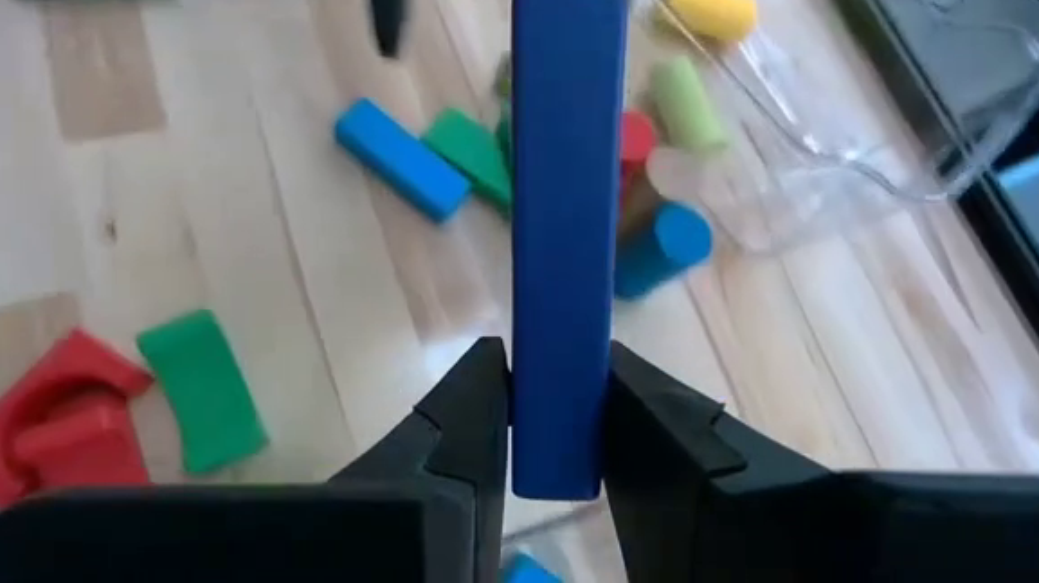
Should a gripper that must stay clear of the short blue block at (391,152) avoid moving left from the yellow cylinder at (715,9), as seen by the camera?
yes

After img = np.flipud(img), which side of the short blue block at (391,152) is the yellow cylinder at (715,9) on, right or left?
right

